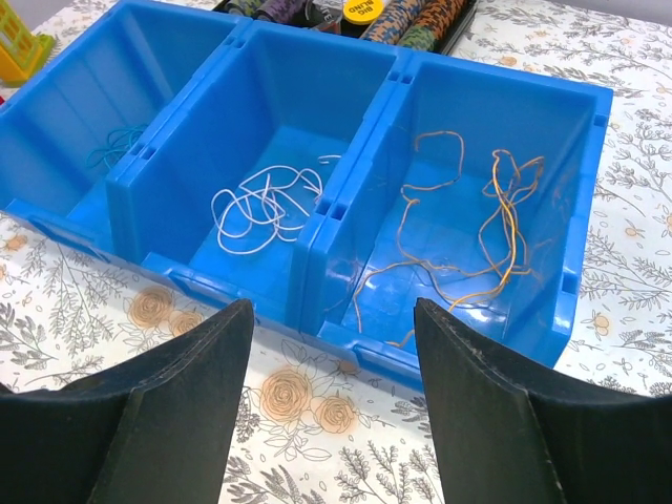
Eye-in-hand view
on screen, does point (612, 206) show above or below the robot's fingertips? above
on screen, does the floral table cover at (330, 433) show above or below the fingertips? below
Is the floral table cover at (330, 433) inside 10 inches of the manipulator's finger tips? yep
